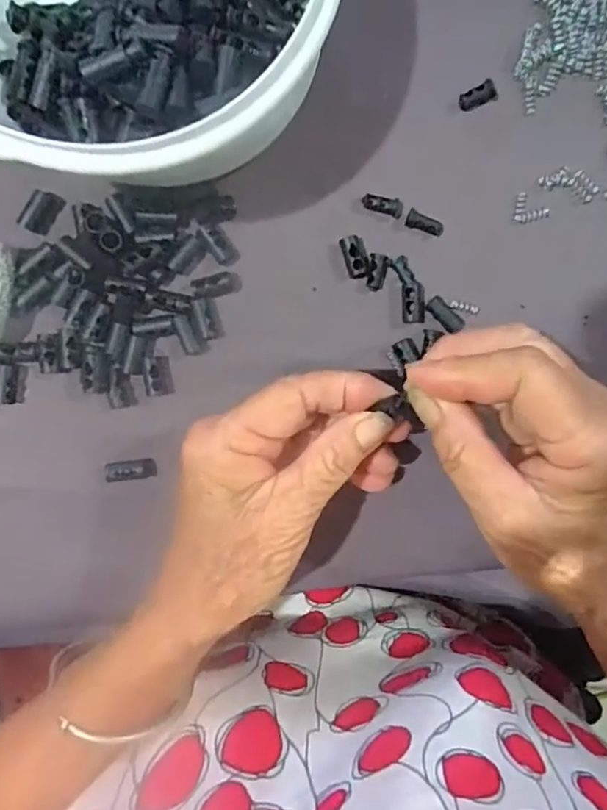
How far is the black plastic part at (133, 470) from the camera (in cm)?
26.7
